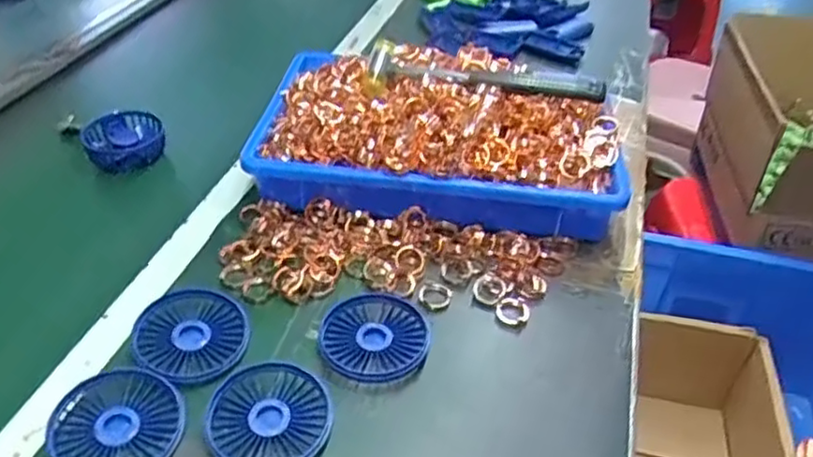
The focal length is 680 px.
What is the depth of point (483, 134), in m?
0.635
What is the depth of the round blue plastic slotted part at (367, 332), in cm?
54.7
